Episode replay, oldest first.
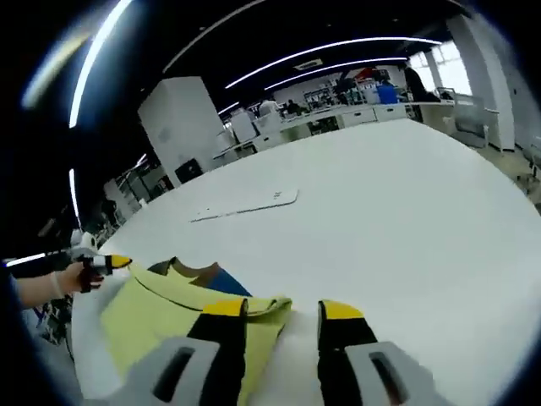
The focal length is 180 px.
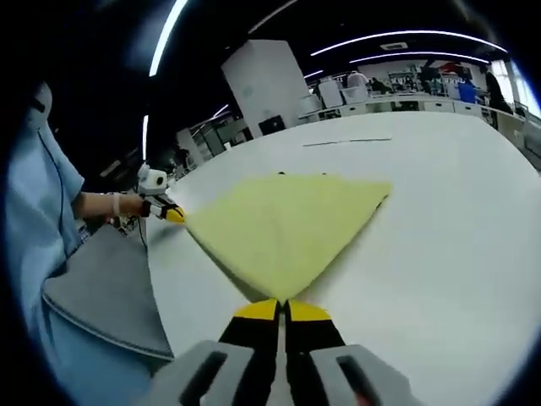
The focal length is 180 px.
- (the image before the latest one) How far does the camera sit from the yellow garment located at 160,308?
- 0.173 m
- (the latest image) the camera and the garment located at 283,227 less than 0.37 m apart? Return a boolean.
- true
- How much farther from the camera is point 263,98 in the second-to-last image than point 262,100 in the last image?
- 2.631 m
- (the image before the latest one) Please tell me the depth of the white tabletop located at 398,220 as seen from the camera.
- 0.171 m
